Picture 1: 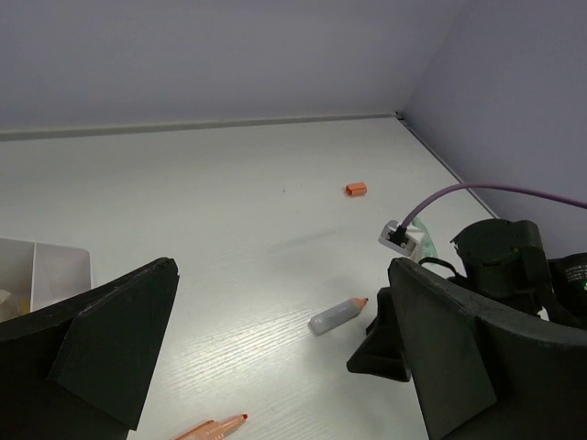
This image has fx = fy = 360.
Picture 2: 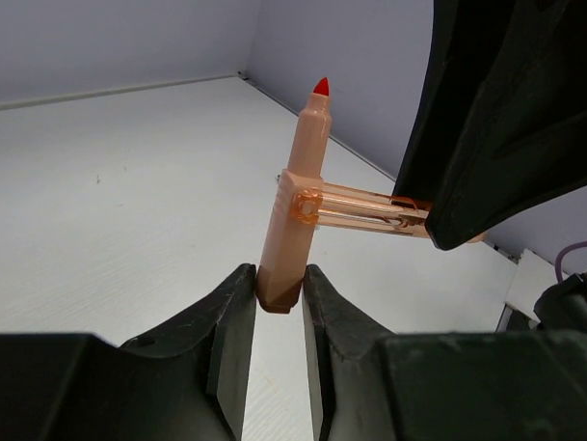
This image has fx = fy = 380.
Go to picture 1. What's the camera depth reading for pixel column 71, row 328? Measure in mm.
It's roughly 82 millimetres from the lens.
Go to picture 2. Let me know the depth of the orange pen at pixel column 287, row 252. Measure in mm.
It's 123 millimetres away.
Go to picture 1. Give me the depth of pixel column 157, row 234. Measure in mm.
Close to 511 millimetres.
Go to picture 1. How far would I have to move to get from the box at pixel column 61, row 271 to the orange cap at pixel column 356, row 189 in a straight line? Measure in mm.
Close to 495 millimetres.
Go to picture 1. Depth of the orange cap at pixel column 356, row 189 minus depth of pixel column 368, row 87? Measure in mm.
Depth difference is -200 millimetres.
